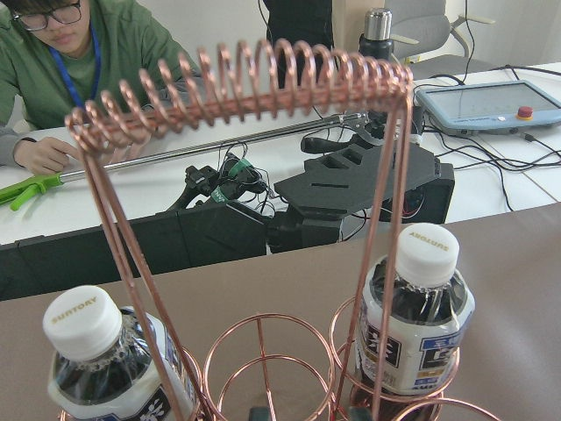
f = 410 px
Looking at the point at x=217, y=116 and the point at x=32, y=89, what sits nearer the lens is the point at x=217, y=116.
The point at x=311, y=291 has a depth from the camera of 45.9 cm.
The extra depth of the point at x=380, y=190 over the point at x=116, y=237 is 3.2 cm.
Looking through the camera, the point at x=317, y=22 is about 123.4 cm away.
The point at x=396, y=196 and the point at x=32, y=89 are 118.7 cm apart.
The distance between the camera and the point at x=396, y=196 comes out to 13.3 cm.
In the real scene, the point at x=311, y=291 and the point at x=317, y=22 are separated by 102.4 cm, point to point.
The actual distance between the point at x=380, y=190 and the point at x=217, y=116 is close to 7.4 cm.
